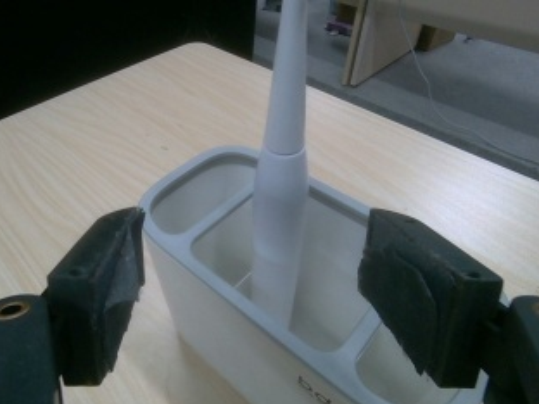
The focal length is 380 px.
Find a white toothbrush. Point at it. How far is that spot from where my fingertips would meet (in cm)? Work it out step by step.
Where the fingertips would meet: at (248, 235), depth ≈ 11.2 cm
White toothbrush: at (280, 173), depth ≈ 14.4 cm
Ahead = object depth - fingertip depth = 14.4 - 11.2 = 3.2 cm
Right of the fingertips ≈ 1.5 cm
Down from the fingertips ≈ -2.2 cm
Distance = √(ahead² + right² + down²) = √(3.2² + 1.5² + (-2.2)²) = 4.2 cm
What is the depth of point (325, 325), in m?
0.242
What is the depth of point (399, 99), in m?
1.790
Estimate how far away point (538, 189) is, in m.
0.336
